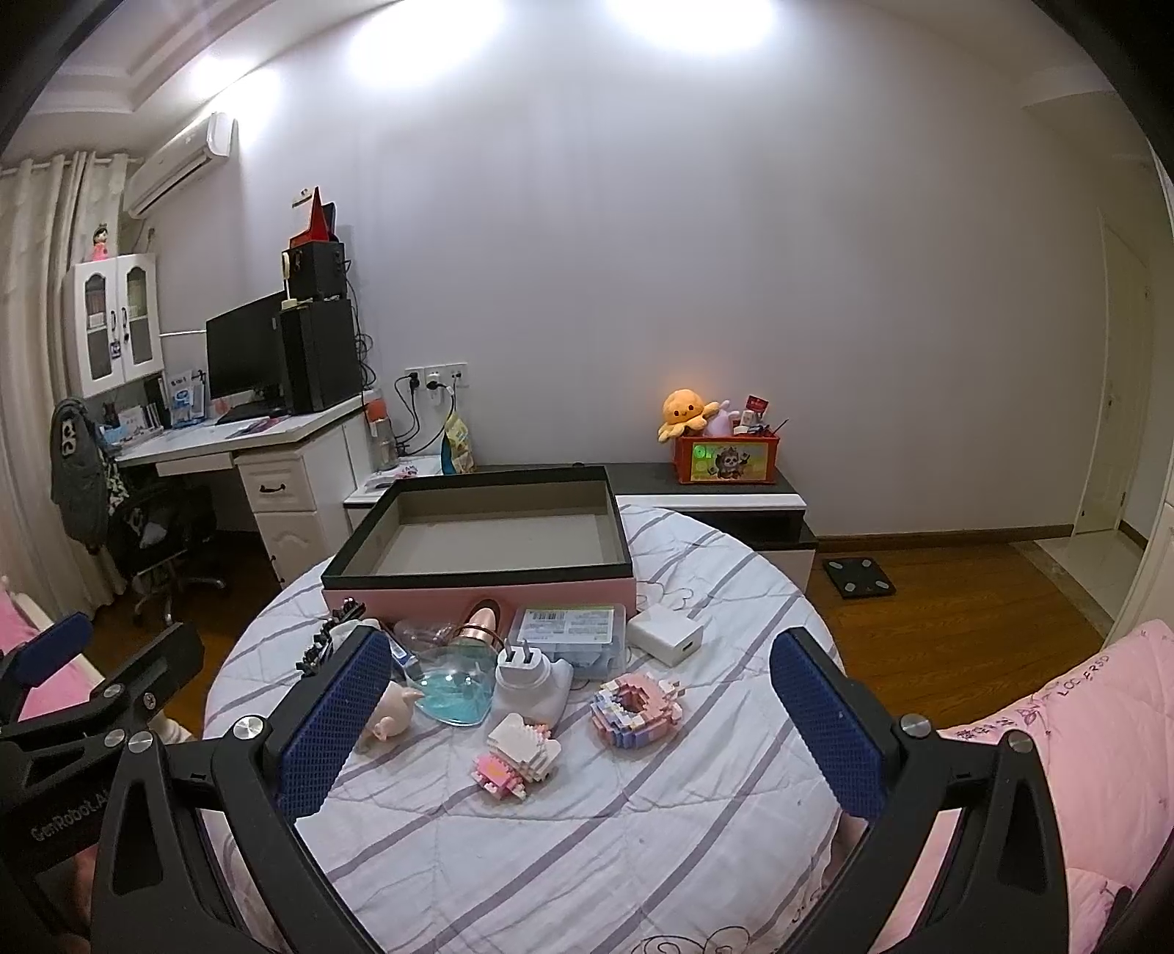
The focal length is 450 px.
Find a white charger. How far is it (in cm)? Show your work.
Position in the image: (668, 630)
Edge pixels: (636, 615), (697, 649)
Span in pixels = sqrt((697 - 636)**2 + (649 - 615)**2) = 70 px
Actual span ~ 5.6 cm
Distance from the camera = focal length * actual span / span in pixels = 450 * 5.6 / 70 = 36.0 cm
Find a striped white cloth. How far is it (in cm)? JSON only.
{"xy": [588, 843], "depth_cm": 19.9}
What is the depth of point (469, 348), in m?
1.51
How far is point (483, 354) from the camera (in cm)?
151.8
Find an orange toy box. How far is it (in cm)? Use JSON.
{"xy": [728, 456], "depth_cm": 137.8}
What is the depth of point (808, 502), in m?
1.64
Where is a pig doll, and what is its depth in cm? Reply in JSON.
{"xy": [392, 707], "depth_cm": 25.8}
